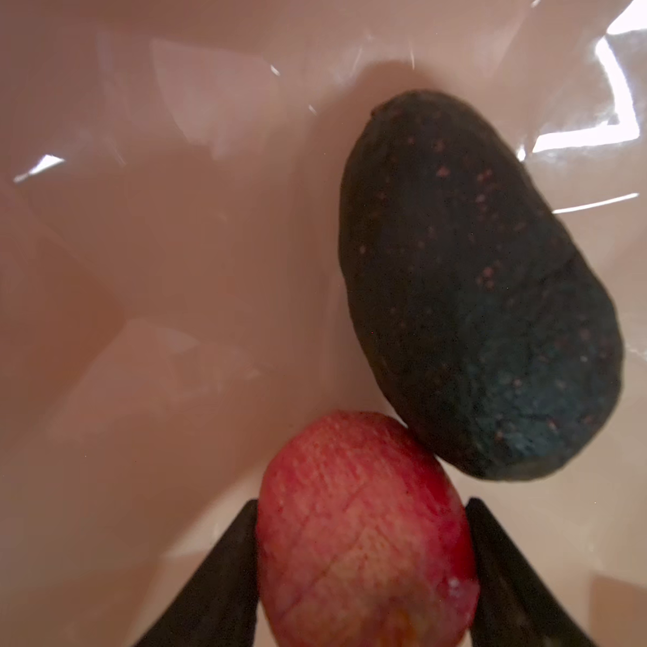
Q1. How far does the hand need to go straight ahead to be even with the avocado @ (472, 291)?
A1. About 0.9 centimeters, forward only.

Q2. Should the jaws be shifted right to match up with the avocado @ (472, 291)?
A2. yes

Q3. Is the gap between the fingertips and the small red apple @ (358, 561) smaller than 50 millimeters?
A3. yes

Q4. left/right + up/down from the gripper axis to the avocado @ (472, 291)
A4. It's 2.5 centimeters to the right and 5.8 centimeters up in the gripper's frame.

